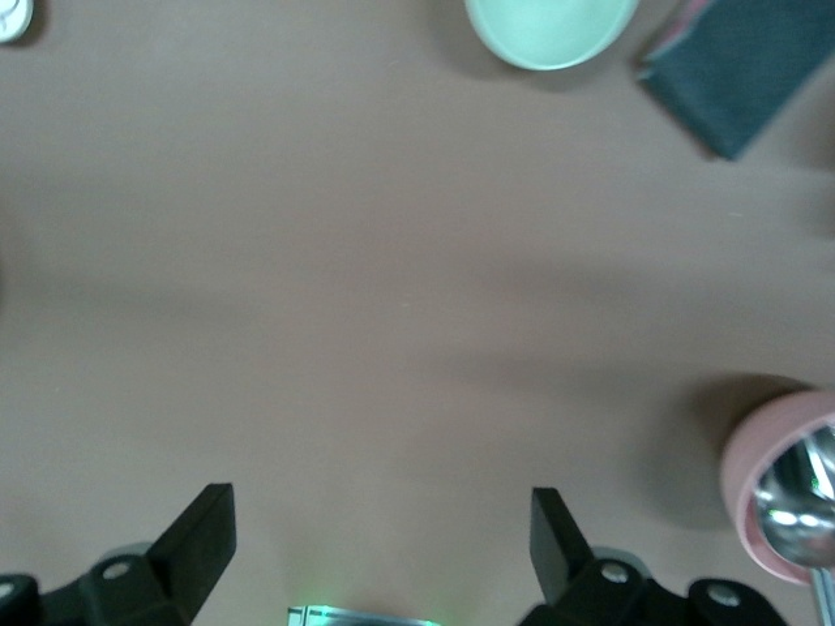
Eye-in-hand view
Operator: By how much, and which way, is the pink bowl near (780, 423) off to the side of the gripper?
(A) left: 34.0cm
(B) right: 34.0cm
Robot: (B)
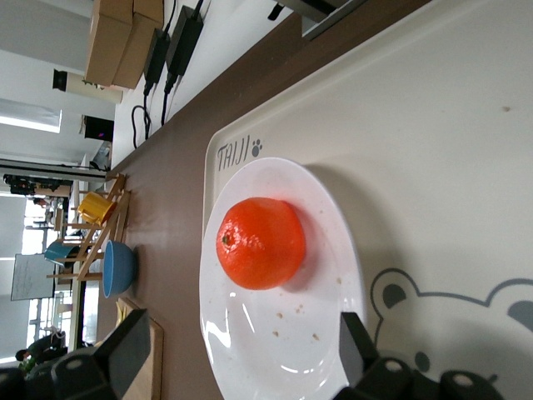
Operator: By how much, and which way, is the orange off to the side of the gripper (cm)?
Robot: right: 0.5cm
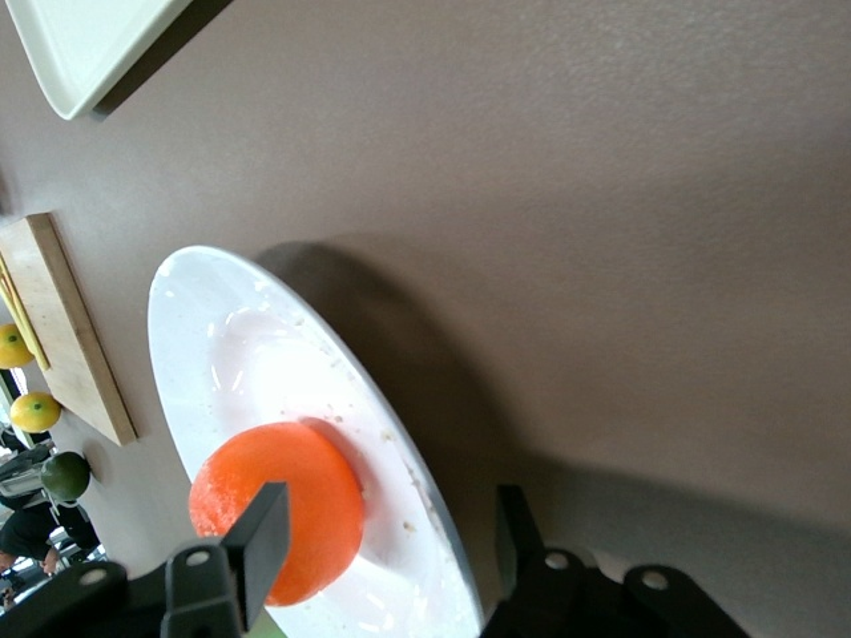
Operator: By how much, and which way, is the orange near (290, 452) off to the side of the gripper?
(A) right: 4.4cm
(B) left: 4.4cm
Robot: (B)
